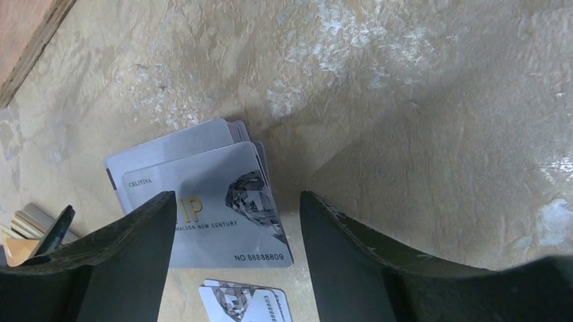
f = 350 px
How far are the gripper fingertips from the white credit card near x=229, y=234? about 15 mm
